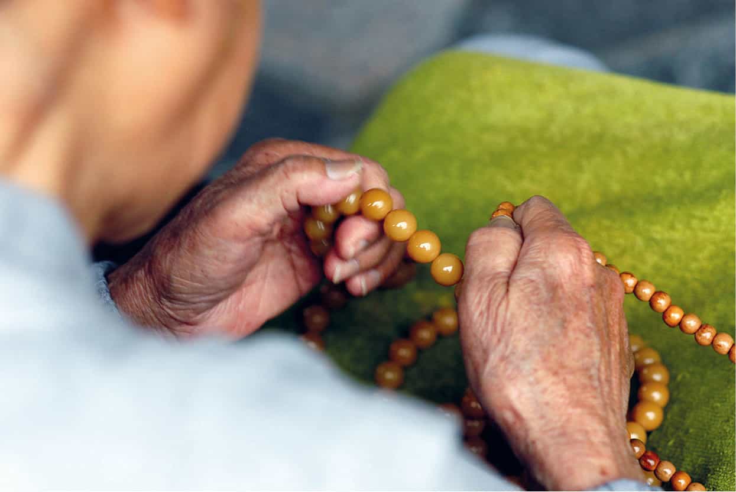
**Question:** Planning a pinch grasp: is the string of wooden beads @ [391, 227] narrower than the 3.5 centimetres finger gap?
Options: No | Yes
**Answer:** Yes

